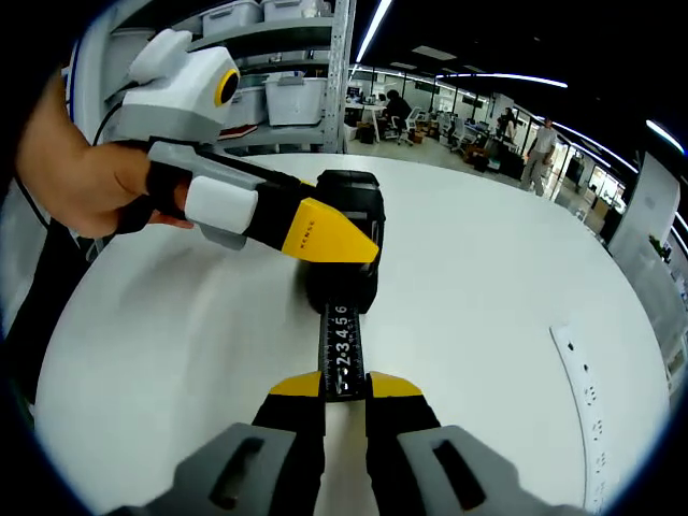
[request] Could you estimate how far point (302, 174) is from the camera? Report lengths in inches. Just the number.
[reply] 14.3
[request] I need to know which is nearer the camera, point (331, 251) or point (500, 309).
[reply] point (331, 251)
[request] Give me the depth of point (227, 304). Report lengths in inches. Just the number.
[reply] 6.2
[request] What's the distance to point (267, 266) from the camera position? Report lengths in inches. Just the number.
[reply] 7.6
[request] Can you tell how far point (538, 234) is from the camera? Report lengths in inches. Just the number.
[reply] 11.7
